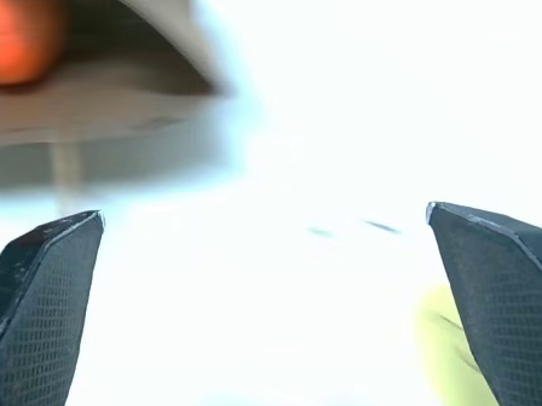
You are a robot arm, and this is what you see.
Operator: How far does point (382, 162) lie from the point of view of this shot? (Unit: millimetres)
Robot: 235 mm
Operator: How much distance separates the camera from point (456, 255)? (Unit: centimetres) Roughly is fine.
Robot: 10 cm
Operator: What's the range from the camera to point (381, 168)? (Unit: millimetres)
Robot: 232 mm
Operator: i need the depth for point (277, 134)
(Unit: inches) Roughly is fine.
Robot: 9 in
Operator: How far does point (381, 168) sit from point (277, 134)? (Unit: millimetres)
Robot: 52 mm
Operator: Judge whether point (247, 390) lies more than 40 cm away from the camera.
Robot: Nope
